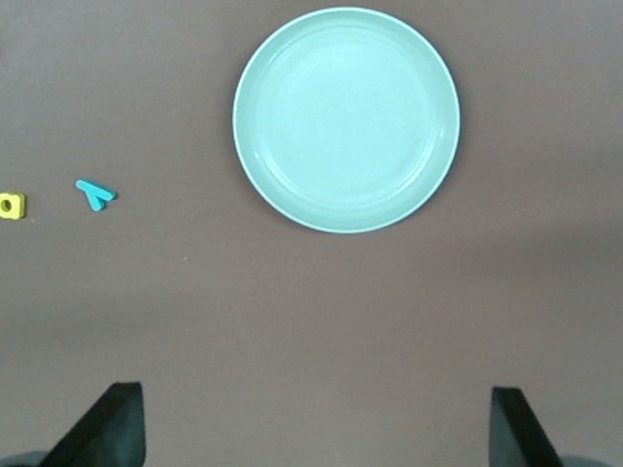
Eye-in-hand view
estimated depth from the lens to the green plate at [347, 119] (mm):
528
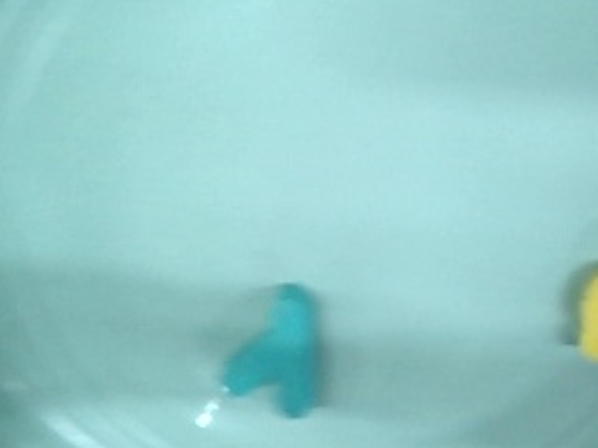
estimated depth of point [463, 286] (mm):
209
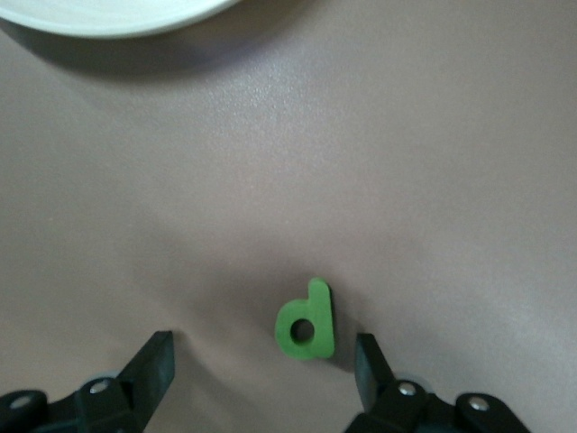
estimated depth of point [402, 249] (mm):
149
